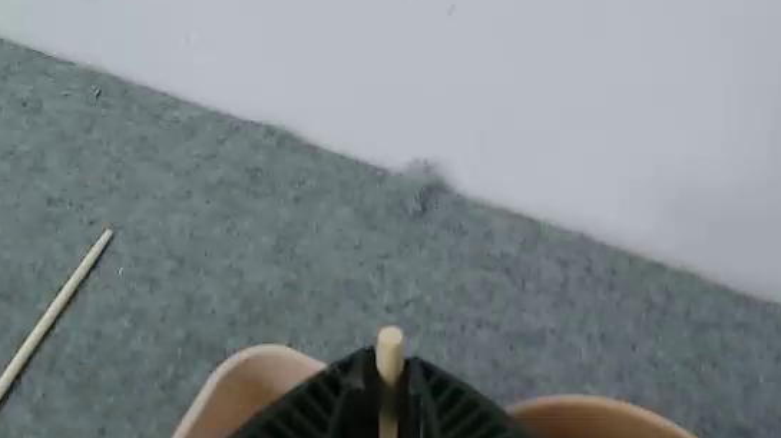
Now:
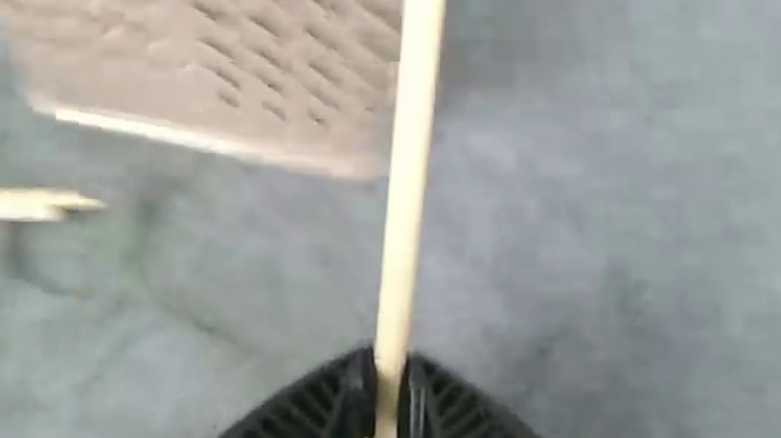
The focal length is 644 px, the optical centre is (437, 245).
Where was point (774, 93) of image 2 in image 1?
out of view
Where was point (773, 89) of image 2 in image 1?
out of view
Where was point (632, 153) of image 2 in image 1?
out of view
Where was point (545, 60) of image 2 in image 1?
out of view
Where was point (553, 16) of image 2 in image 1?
out of view
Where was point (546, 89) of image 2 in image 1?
out of view
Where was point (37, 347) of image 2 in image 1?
out of view
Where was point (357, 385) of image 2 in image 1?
on the gripper
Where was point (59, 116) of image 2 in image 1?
out of view
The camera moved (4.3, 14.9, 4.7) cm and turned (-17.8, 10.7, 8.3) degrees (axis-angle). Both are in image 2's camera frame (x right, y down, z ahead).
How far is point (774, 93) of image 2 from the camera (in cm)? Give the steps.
Match in image 1: out of view, so can't triangulate
Estimated depth ≈ 29.7 cm
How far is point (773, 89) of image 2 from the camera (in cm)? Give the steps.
Match in image 1: out of view, so can't triangulate
Estimated depth ≈ 29.8 cm
